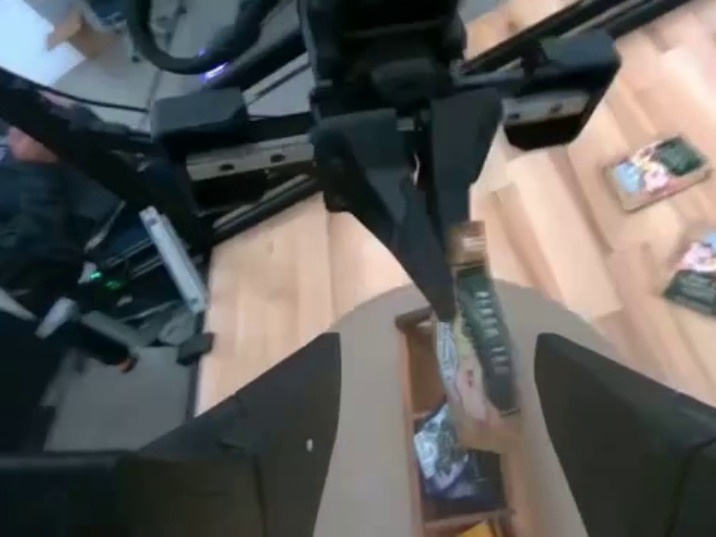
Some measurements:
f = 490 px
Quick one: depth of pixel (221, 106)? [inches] 6.8 inches
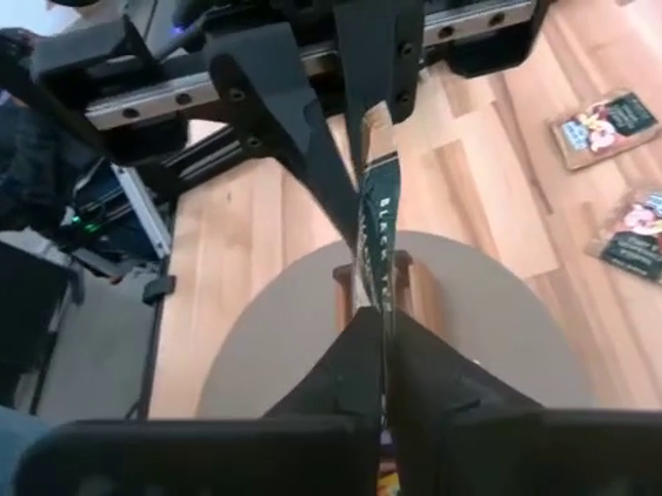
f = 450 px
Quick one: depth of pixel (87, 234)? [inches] 30.6 inches
